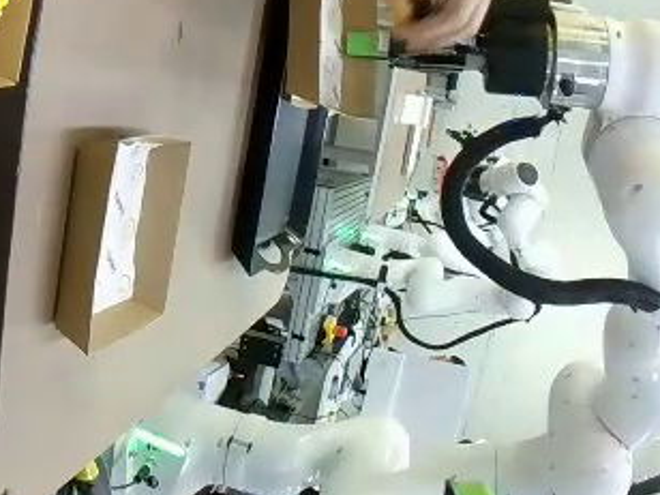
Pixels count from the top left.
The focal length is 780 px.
Tell me the distance between the camera and the point at 382,461. A rough figure will do. Answer in a sentence.
Answer:
The range from the camera to the point at 382,461 is 106 cm.
Tell me the distance between the camera and the point at 521,397. A rough figure will do. Answer in a sentence.
Answer:
The range from the camera to the point at 521,397 is 412 cm.
Tell me the distance between the camera and the point at 217,470. A rough figure will do. Answer in a sentence.
Answer:
The range from the camera to the point at 217,470 is 106 cm.
